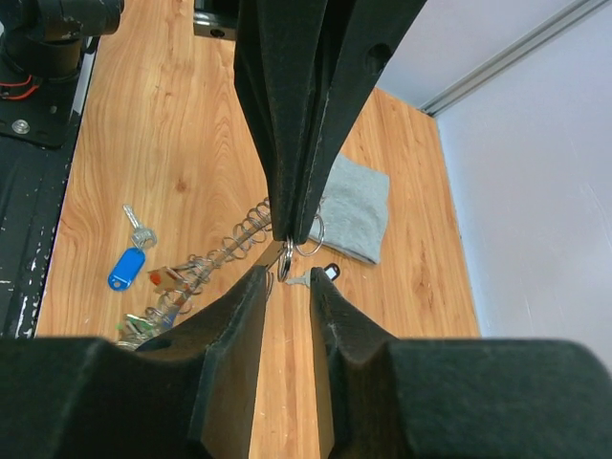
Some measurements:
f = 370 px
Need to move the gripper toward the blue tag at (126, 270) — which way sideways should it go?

left

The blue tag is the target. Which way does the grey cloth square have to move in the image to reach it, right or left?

left

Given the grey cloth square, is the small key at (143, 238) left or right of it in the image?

left

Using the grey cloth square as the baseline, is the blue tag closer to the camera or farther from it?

closer

